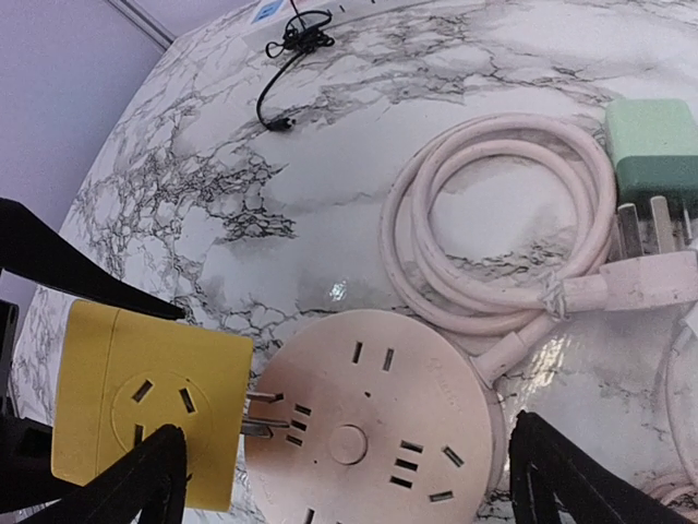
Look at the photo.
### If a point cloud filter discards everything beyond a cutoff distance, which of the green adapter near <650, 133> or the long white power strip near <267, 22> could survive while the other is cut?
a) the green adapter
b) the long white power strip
a)

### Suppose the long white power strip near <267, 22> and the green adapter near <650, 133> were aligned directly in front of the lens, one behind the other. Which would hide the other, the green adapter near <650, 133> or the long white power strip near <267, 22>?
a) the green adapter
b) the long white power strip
a)

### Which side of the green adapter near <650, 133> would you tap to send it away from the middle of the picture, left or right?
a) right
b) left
b)

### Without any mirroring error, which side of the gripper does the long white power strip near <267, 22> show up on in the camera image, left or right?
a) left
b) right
a)

